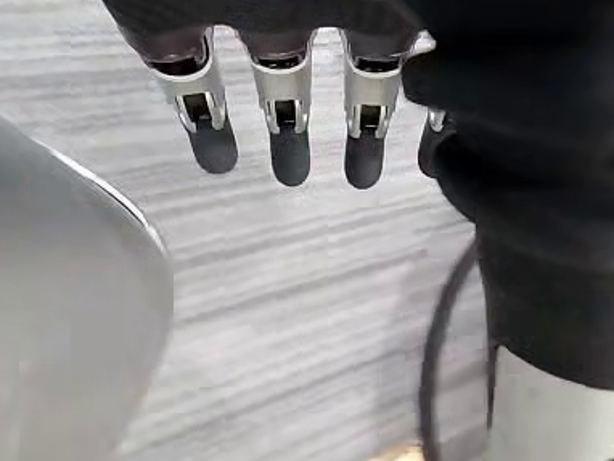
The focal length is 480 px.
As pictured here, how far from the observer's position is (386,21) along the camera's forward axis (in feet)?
0.33

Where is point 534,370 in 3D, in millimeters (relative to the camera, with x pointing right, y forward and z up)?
(39, 78, -24)

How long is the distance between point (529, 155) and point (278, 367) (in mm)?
597

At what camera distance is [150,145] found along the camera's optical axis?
60.2cm

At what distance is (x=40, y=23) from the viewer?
58.3cm

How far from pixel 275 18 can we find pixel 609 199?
7.7cm

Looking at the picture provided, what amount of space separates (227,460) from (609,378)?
614 mm

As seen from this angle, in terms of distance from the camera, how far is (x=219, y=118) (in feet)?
0.58

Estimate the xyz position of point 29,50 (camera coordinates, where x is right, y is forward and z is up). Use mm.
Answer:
(-295, 578, 188)

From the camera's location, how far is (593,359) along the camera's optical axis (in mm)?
68

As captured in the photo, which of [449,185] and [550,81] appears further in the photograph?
[449,185]

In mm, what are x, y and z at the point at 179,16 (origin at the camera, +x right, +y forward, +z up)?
(-28, 120, 47)

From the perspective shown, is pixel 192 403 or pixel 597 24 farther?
pixel 192 403

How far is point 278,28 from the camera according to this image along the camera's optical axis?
0.11 metres

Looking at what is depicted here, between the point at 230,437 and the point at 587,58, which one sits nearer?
the point at 587,58

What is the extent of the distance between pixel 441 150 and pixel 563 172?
27 mm

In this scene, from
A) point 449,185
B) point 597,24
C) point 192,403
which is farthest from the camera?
point 192,403

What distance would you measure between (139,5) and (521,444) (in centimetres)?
12.6

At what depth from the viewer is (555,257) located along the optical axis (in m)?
0.07

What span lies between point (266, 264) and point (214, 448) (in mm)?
245

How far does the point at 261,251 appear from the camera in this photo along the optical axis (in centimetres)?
63.6

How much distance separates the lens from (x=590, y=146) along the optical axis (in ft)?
0.20

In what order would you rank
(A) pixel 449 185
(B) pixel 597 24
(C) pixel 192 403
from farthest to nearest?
(C) pixel 192 403
(A) pixel 449 185
(B) pixel 597 24
